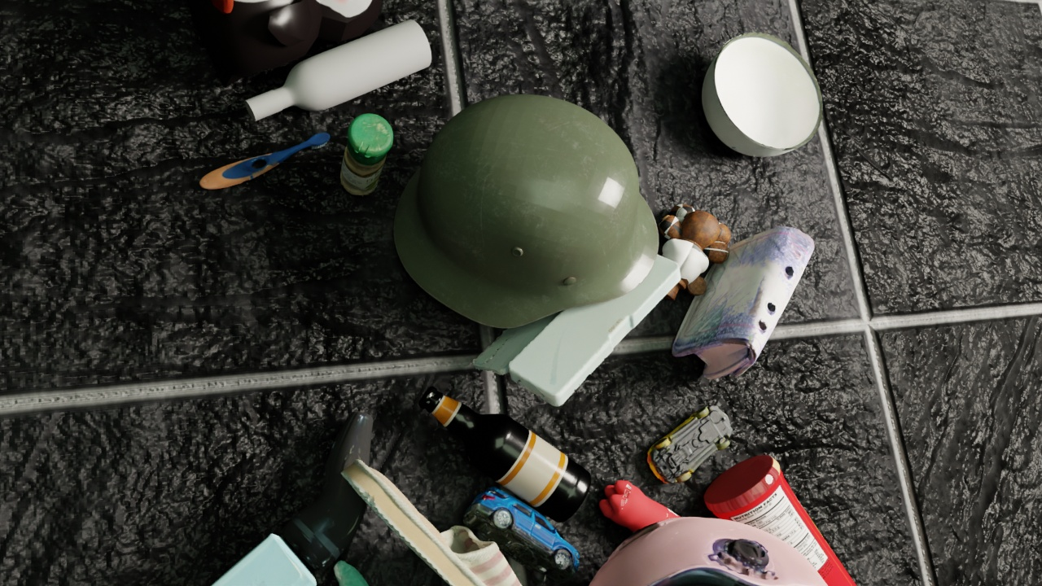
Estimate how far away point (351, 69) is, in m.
0.743
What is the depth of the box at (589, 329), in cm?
74.8
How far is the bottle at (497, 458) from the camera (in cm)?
72.6
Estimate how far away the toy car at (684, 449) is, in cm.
80.7
